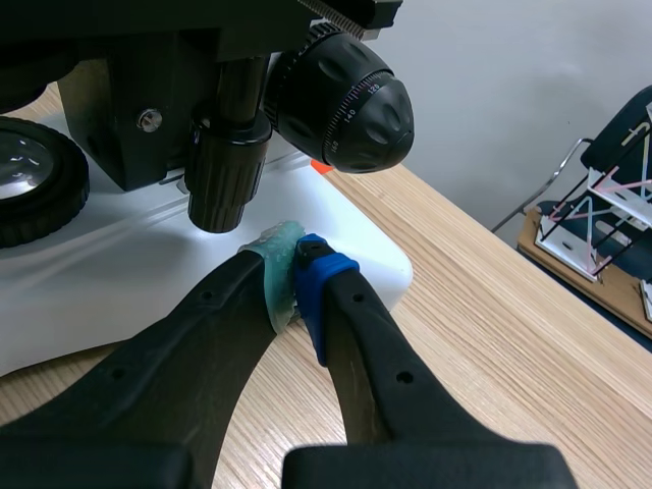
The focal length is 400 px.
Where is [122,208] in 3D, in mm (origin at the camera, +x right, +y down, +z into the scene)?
(-91, -15, 172)

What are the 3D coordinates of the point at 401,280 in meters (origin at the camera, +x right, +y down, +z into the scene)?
(0.043, 0.024, 0.248)

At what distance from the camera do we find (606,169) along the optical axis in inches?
35.57

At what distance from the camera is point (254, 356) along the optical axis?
0.109 m

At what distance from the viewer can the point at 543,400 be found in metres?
0.272

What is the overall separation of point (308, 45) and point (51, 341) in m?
0.165

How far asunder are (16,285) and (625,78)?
4.079 ft

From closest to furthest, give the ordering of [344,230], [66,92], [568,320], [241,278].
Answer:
[241,278] → [66,92] → [344,230] → [568,320]

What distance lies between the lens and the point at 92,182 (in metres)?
0.175

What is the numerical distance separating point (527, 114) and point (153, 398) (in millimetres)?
1224

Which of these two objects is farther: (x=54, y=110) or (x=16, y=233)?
(x=54, y=110)

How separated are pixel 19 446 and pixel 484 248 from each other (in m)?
0.369

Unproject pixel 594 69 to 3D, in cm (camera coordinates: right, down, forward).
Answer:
(64.9, -42.9, 97.5)

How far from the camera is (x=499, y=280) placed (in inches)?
13.58

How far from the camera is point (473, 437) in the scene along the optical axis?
0.056 metres

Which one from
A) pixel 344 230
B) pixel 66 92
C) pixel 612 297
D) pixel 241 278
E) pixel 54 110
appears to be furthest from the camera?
pixel 612 297

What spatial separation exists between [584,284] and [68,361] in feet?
3.448

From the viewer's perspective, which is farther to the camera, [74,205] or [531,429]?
[531,429]

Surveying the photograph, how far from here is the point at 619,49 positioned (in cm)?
93.5

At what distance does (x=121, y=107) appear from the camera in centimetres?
14.4

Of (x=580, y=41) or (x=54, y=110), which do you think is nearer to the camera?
(x=54, y=110)

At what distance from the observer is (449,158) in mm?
1227

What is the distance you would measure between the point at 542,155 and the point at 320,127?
3.812 feet
